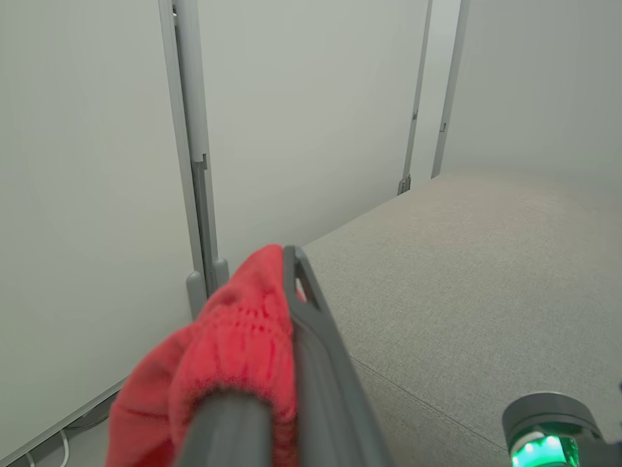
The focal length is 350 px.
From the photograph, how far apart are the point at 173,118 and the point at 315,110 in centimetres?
43.0

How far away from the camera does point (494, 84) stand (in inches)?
49.65

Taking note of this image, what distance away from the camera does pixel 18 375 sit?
53.1 cm

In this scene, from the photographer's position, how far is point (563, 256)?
2.067 feet

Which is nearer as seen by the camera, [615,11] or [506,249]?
[506,249]

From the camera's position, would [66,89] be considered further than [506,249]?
No

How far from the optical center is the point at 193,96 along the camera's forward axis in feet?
2.159

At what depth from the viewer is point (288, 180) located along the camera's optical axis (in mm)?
956

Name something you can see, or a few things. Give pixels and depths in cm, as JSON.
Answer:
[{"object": "sofa", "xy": [478, 293], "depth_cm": 51.7}]

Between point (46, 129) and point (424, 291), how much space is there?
1.976 feet

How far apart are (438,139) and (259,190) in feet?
3.030

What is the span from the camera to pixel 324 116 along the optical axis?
991 mm

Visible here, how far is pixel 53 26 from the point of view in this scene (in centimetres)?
45.1

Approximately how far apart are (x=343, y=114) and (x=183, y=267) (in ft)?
2.148

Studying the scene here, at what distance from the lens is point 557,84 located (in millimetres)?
1146

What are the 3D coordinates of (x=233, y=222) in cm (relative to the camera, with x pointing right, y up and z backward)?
(-18.9, 2.6, -84.4)

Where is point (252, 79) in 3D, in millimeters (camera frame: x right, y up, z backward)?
(-128, 336, -752)

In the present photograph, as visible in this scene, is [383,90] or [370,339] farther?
[383,90]
